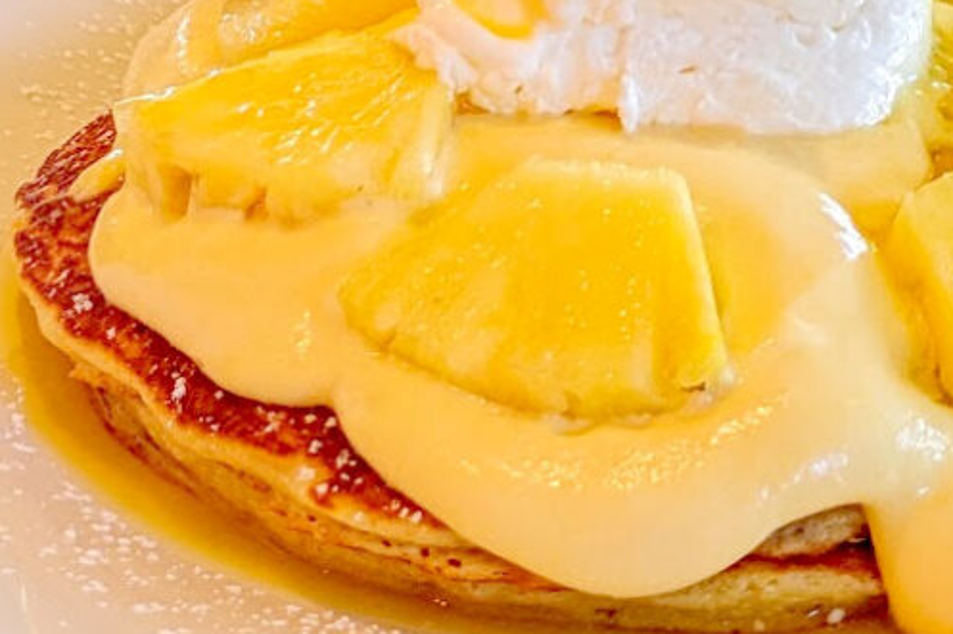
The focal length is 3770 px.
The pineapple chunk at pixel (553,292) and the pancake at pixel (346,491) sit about 0.032 meters from each other.
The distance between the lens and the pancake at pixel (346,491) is 0.423 meters.
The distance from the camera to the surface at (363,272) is 0.436 meters.
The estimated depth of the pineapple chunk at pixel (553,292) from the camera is 0.428 meters.
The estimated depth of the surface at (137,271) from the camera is 0.450 meters.
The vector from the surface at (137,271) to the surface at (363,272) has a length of 0.032 meters.
